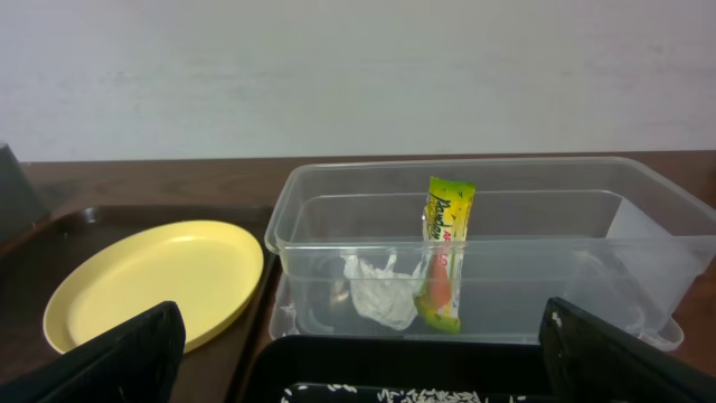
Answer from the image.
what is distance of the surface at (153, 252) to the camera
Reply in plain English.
The depth is 39.5 centimeters.
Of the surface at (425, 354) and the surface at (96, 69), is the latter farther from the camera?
yes
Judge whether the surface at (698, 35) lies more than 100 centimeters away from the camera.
no
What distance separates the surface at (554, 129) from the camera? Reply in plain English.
The camera is 57.9 centimeters from the surface at (554, 129).
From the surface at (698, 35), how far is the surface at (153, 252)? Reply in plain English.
76.3 centimeters
